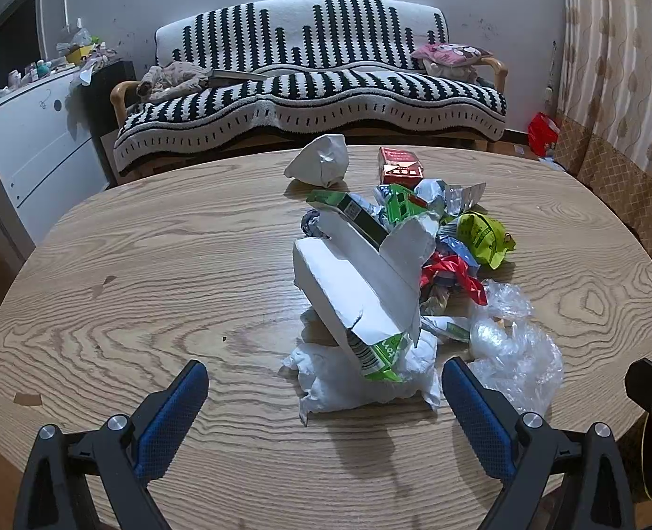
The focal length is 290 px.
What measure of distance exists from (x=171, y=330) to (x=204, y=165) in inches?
14.10

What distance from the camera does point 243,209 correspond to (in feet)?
1.17

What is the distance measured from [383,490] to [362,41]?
66.67 inches

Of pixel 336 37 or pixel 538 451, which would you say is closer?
pixel 538 451

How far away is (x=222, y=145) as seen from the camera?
953 mm

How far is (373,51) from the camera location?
3.952 feet

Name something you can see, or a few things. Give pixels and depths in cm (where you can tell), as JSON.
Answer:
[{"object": "black-and-white striped sofa", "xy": [312, 92], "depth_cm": 90.1}, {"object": "red box", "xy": [398, 165], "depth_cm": 38.4}, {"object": "white dresser", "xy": [34, 139]}, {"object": "oval wooden table", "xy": [132, 276], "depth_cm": 28.1}, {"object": "white paper wad", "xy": [321, 162], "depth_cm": 35.0}, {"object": "yellow-green snack bag", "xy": [483, 236], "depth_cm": 24.1}]

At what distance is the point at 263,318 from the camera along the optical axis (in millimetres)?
239

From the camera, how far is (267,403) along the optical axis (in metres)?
0.18

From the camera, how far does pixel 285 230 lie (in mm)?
322

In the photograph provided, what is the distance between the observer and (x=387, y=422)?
0.17 meters

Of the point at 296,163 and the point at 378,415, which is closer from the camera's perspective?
the point at 378,415

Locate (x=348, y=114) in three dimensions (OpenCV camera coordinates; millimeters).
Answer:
(83, -544, 946)

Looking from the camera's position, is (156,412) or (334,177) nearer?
(156,412)

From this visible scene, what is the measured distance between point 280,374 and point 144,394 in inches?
4.66

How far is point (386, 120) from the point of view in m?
0.97

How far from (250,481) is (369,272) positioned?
155 millimetres

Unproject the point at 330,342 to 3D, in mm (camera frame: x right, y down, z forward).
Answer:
(3, 60, 220)
